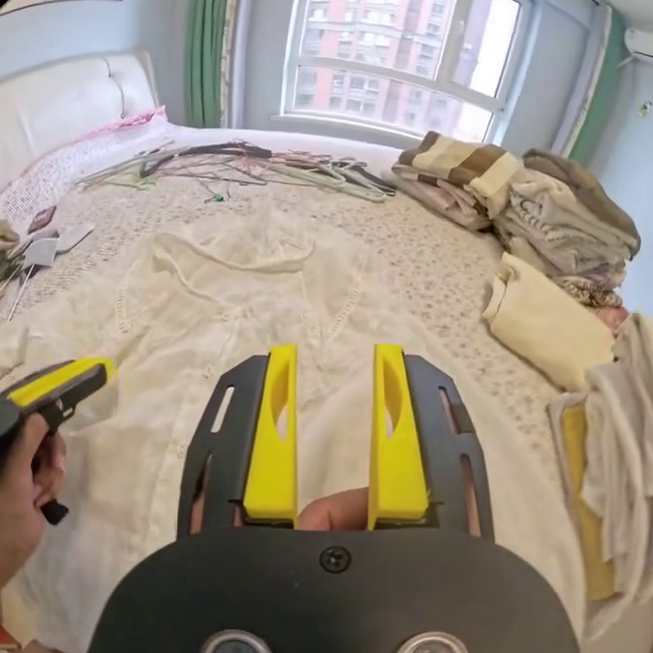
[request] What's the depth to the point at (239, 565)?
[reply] 1.5 inches.
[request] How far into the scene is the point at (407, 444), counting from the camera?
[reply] 2.8 inches.
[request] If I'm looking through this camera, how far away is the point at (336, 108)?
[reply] 75.5 inches.
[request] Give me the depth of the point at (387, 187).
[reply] 32.1 inches.
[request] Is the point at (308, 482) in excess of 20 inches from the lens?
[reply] Nope.
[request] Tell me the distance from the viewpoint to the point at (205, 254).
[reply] 17.2 inches.
